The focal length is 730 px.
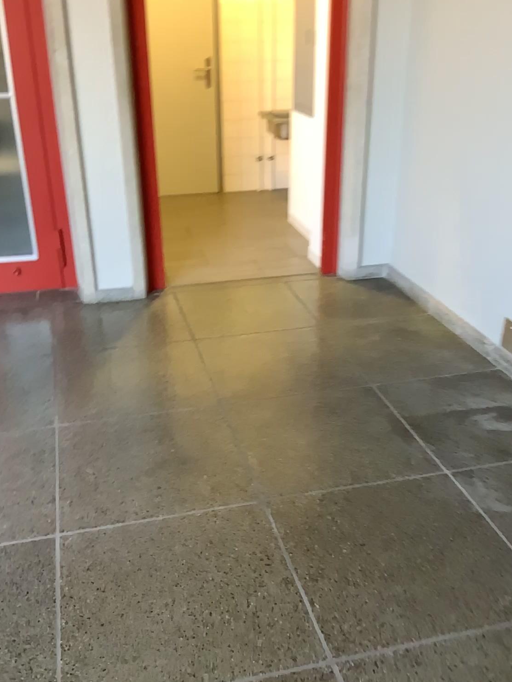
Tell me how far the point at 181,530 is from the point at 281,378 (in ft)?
3.61

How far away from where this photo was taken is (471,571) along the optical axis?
2.13m

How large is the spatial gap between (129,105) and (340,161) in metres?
1.22

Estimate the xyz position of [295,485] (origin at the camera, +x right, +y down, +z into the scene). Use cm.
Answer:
(14, 50, 254)

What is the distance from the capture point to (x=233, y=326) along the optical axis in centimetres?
381

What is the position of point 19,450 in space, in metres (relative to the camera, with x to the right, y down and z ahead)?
(-0.89, 0.41, 2.74)

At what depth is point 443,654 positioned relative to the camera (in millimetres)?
1846

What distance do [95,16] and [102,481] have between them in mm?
2310

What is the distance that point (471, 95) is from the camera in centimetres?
338

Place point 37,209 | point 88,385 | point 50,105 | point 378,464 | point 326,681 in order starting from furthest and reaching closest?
point 37,209, point 50,105, point 88,385, point 378,464, point 326,681

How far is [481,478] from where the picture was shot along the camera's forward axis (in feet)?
8.37

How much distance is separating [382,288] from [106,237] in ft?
5.27

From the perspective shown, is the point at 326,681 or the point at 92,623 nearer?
the point at 326,681

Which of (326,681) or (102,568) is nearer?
(326,681)

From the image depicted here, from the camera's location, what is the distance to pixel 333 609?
1995 millimetres

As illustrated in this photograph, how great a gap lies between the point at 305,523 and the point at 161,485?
54cm

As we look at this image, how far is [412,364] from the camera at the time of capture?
3.38 m

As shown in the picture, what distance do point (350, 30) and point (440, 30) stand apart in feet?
1.92

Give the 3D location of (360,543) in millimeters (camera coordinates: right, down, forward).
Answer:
(324, 627, 2248)

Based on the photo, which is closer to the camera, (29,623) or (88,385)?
(29,623)

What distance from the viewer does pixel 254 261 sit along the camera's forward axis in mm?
4755

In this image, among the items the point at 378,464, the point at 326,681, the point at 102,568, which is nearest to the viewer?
the point at 326,681

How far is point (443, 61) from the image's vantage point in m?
3.59
